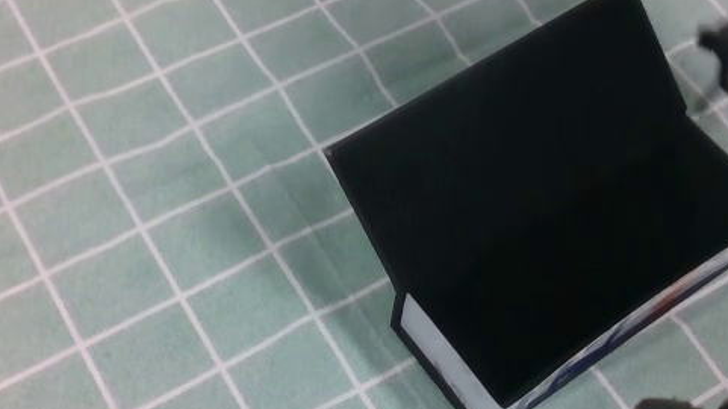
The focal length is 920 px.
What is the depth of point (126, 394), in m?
0.39
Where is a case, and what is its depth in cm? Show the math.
Pixel: (557, 218)
Endpoints: (457, 74), (632, 334)
Size in the image = sqrt((632 - 457)^2 + (334 - 74)^2) = 313 px
Actual size: about 13.5 cm
Distance = focal length * actual size / size in the image = 920 * 13.5 / 313 = 39.7 cm
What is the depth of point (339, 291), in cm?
41.7
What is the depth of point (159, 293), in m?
0.41
